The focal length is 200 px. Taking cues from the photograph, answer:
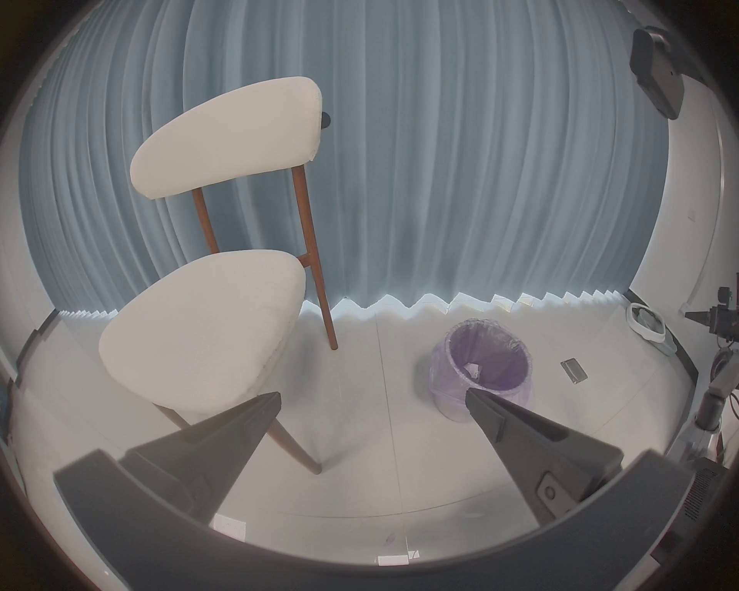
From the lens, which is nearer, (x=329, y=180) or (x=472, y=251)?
(x=329, y=180)

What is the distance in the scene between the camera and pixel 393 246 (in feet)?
2.657

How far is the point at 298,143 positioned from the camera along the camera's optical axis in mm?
263

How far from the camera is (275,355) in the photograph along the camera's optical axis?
215mm

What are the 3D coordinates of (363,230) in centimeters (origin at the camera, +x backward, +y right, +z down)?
(-67.1, -2.1, -22.4)

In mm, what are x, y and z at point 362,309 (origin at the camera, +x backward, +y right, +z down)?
(-918, -32, 68)

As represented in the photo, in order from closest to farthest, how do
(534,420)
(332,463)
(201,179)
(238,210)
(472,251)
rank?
1. (534,420)
2. (201,179)
3. (332,463)
4. (238,210)
5. (472,251)

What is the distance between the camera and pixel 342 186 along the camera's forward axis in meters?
0.639

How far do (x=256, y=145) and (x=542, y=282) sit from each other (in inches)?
52.51

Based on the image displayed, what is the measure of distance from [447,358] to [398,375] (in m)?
0.266

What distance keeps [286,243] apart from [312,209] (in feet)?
0.612

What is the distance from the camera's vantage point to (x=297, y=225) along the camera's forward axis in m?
0.704

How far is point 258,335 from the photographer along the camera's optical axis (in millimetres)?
207

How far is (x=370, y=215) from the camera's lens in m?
0.655

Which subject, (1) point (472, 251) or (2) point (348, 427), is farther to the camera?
(1) point (472, 251)

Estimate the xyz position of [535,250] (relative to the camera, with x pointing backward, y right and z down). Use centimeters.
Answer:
(-75.3, 77.3, -20.8)

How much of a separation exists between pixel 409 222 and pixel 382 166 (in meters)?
0.226

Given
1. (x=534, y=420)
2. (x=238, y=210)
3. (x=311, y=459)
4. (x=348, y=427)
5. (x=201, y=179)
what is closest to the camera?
(x=534, y=420)

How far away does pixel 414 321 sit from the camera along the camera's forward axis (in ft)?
2.829

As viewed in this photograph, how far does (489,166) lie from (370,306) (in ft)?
2.381

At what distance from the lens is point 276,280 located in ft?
1.003

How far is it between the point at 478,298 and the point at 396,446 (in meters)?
0.794

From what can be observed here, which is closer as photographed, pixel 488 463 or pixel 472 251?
pixel 488 463
